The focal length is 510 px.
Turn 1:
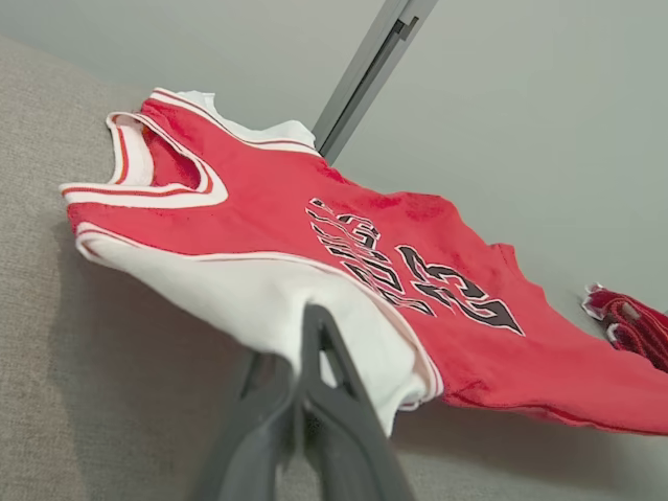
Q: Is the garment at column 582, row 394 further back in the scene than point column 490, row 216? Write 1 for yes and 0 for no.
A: 0
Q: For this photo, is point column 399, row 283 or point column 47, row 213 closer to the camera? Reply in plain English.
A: It's point column 47, row 213.
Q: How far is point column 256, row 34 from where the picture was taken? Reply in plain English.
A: Depth: 71.3 cm.
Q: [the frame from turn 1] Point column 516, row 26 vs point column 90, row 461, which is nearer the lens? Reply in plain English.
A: Point column 90, row 461 is nearer the lens.
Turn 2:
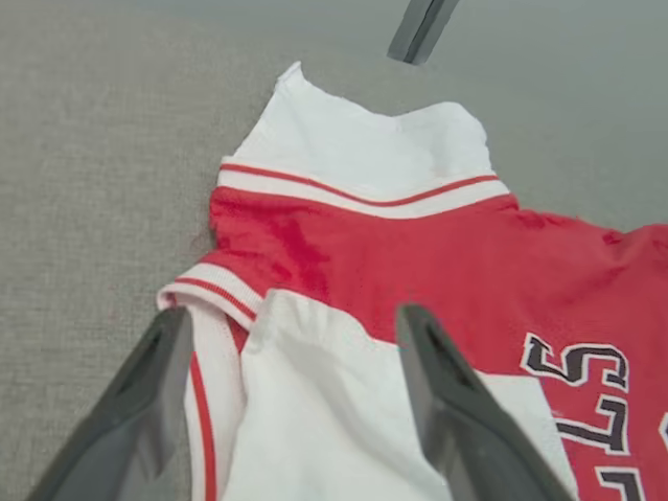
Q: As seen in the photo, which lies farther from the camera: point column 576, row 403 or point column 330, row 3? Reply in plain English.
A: The farther one is point column 330, row 3.
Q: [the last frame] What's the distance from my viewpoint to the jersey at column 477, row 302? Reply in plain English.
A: 23.7 cm, roughly.
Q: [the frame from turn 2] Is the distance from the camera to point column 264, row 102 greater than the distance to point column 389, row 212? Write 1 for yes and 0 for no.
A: 1
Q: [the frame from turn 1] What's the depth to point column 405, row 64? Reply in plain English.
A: The camera is 79.2 cm from point column 405, row 64.
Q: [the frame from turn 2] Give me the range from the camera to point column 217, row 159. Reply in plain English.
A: I'd say 25.9 cm.
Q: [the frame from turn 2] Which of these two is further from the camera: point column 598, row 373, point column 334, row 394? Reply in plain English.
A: Farther: point column 598, row 373
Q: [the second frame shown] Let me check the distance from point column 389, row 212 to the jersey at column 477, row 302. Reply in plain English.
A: Around 6.0 cm, point to point.
